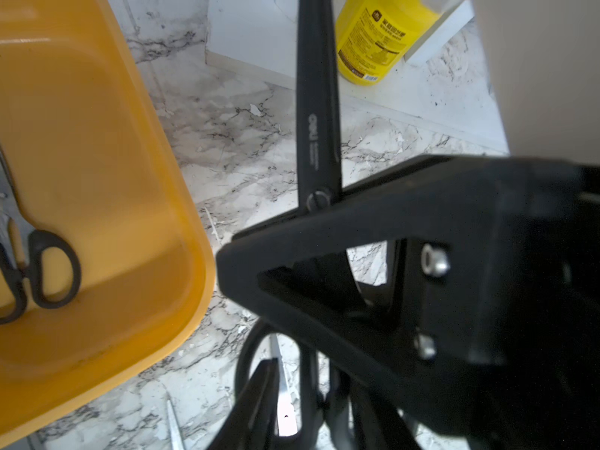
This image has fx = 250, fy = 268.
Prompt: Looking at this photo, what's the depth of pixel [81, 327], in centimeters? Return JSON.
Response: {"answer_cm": 19.1}

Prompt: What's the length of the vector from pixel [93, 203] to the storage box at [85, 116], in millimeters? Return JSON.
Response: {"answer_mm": 66}

